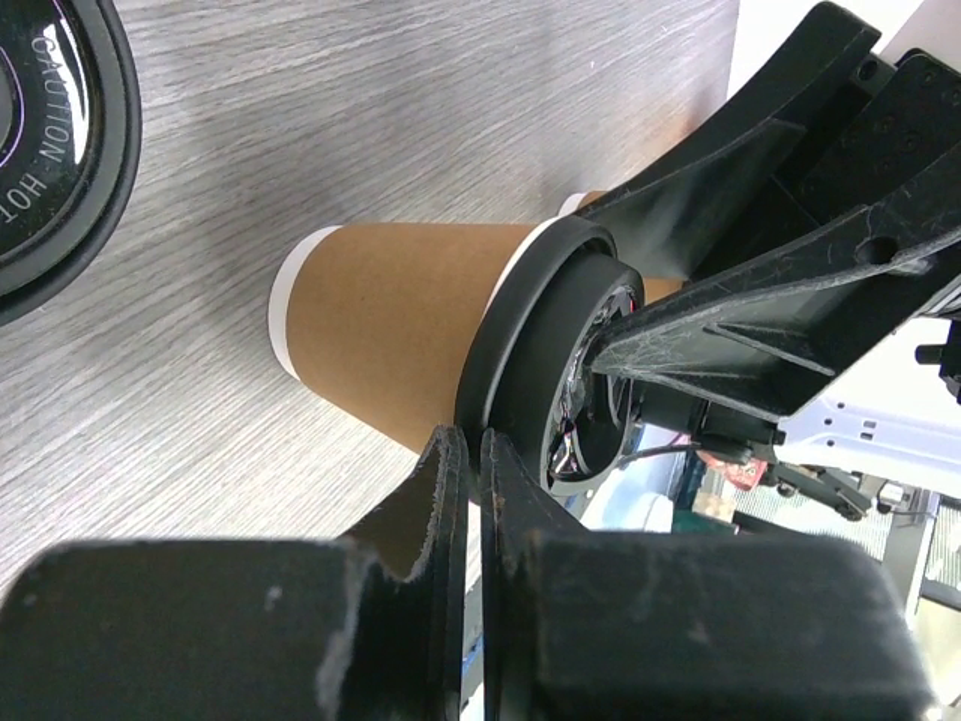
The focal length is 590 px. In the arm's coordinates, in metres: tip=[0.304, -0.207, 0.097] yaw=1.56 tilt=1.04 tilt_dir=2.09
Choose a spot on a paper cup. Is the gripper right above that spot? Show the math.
Paper cup: at (379, 307)
Where the gripper would land: (406, 413)
Offset right in the image ~ 0.015 m (measured parallel to the ground, though from here the point appears left of the landing spot)
Offset up in the image ~ 0.022 m
Image right, in the arm's axes = (cos(yaw), sin(yaw)) = (cos(1.56), sin(1.56)) = (0.011, 1.000)
Image up, in the arm's axes = (-sin(yaw), cos(yaw)) = (-1.000, 0.011)
Move = offset right * image right + offset up * image up = 0.015 * (0.011, 1.000) + 0.022 * (-1.000, 0.011) = (-0.022, 0.015) m
Target = tip + move = (0.304, -0.207) + (-0.022, 0.015) = (0.282, -0.192) m
Distance to move = sqrt((-0.022)**2 + 0.015**2) = 0.027 m
Lined up (within 0.02 m)? 0.027 >= 0.02, so no
